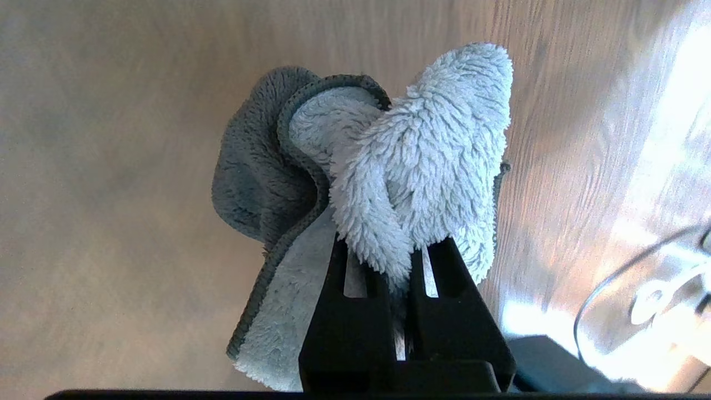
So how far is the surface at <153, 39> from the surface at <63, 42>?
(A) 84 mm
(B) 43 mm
B

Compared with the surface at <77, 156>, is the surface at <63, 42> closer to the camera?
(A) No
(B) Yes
B

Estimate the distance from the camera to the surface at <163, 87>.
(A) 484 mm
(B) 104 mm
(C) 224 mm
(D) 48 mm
C

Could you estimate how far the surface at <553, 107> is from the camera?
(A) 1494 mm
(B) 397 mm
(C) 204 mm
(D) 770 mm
B

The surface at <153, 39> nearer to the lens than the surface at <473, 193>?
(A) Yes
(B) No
B

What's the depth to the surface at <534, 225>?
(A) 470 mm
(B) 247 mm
A

